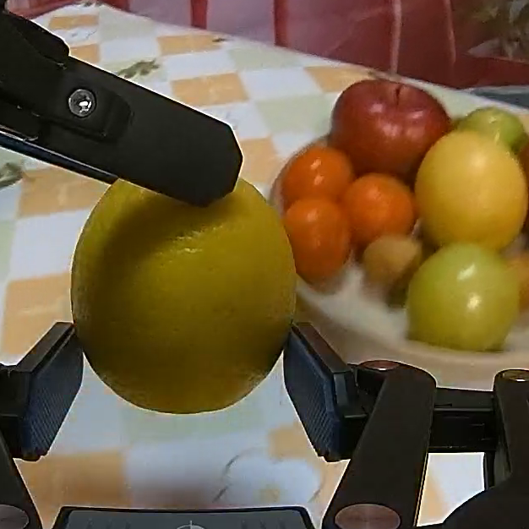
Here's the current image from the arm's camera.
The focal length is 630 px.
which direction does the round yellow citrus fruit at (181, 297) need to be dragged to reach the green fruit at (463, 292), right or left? right
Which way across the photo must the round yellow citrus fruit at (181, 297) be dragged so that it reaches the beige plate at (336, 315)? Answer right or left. right
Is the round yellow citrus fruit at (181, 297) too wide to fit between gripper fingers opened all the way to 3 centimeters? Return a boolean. true
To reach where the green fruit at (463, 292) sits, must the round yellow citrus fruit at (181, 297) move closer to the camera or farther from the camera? farther
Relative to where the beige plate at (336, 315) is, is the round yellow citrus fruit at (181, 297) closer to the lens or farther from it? closer
